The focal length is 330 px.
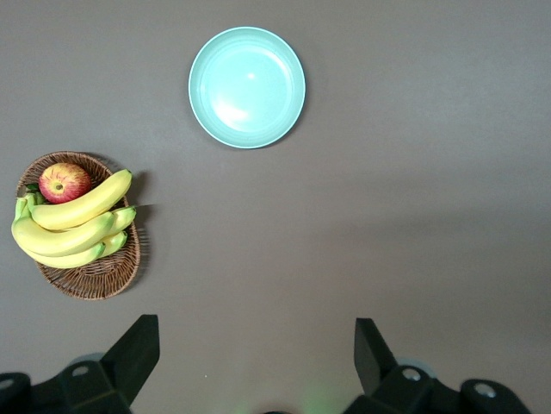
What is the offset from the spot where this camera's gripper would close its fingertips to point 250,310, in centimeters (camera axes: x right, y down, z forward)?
(-4.4, 13.6, 49.7)

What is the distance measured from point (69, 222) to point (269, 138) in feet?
1.184

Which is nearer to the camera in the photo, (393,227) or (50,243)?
(50,243)

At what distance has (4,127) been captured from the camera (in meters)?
0.603

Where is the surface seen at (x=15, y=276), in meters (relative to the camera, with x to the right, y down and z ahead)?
(-0.522, 0.130, 0.656)

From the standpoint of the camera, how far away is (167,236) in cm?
63.7

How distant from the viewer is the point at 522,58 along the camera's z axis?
22.55 inches

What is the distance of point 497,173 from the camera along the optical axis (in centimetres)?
60.8

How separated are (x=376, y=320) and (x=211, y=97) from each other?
52.6 centimetres

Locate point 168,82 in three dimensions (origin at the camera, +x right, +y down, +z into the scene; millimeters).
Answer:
(-194, -226, 587)

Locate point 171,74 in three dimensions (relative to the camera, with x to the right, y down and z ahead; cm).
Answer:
(-18.7, -23.9, 58.4)

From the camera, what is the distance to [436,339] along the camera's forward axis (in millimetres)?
667

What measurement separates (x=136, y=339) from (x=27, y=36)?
685mm

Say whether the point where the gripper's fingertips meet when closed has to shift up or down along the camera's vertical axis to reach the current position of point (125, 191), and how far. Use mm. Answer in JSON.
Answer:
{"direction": "up", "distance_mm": 96}

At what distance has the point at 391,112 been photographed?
23.27 inches

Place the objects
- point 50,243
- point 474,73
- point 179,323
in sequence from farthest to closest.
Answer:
point 179,323 > point 474,73 > point 50,243

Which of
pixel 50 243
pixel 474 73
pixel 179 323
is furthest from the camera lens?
pixel 179 323

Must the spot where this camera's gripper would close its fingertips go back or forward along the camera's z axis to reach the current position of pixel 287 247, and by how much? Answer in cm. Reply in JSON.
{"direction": "forward", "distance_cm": 47.3}

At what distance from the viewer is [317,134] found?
1.967 feet

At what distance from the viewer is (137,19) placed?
569mm

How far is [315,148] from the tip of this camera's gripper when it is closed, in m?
0.479

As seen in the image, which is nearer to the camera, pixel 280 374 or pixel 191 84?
pixel 191 84

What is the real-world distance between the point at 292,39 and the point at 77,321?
68.3 cm

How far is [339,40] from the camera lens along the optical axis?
0.571 metres

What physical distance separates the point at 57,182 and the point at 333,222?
48.3cm

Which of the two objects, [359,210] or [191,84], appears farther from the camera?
[359,210]

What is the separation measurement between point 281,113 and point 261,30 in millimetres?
136
